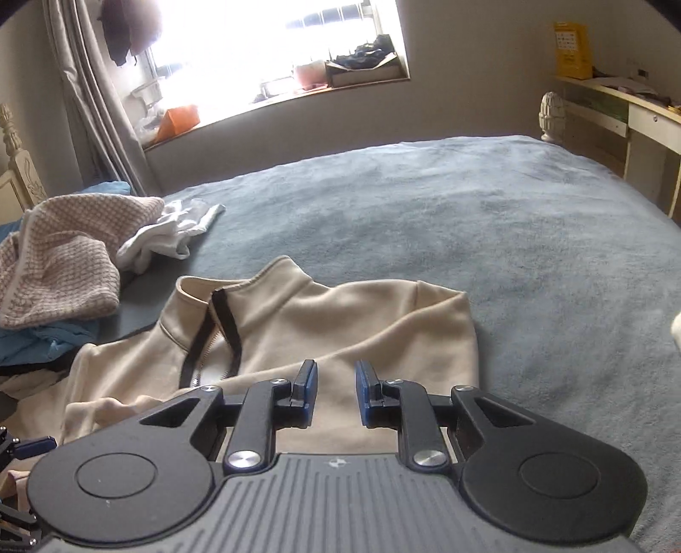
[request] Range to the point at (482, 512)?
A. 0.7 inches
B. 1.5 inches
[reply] B
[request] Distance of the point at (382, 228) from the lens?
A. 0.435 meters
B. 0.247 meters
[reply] A
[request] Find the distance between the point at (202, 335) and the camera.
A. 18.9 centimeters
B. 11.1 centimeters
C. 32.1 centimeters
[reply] C
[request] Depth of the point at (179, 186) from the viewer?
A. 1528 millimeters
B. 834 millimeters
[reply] A
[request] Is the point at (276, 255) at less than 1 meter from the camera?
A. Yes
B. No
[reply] A
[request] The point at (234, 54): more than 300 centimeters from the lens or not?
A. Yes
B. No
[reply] B
